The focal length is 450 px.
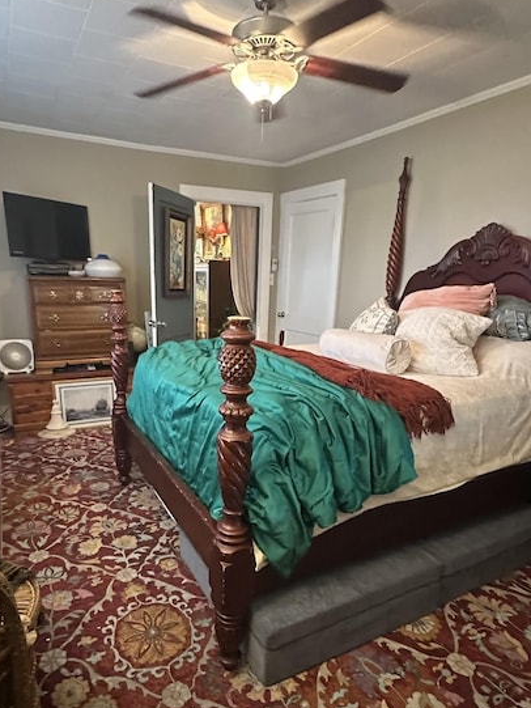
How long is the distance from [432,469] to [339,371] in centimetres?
61

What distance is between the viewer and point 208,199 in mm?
4794

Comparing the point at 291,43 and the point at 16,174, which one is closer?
the point at 291,43

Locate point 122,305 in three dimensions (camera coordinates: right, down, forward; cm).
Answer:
(-91, -28, 281)

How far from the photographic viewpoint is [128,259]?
4.46m

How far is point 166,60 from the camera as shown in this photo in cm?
269

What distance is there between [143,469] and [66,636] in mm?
950

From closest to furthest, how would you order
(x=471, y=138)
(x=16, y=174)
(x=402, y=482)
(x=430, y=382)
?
(x=402, y=482) < (x=430, y=382) < (x=471, y=138) < (x=16, y=174)

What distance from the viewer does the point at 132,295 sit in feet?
14.9

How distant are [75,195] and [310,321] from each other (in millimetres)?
2534

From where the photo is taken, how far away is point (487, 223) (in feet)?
10.4

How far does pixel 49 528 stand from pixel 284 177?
417 centimetres

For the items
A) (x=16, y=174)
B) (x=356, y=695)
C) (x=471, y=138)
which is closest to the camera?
(x=356, y=695)

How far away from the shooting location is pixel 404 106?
338cm

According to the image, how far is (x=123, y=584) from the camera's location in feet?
6.25

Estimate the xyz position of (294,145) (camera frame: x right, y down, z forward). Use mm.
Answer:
(246, -1856, 4372)

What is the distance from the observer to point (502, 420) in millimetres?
2193

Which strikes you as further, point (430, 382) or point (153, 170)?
point (153, 170)

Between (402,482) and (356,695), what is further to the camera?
(402,482)

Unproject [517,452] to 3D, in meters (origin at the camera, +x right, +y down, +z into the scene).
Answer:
(1.23, 0.51, 2.25)

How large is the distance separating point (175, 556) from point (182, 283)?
2.68 metres

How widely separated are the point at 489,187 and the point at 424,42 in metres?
1.07

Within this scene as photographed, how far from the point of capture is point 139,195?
14.6ft
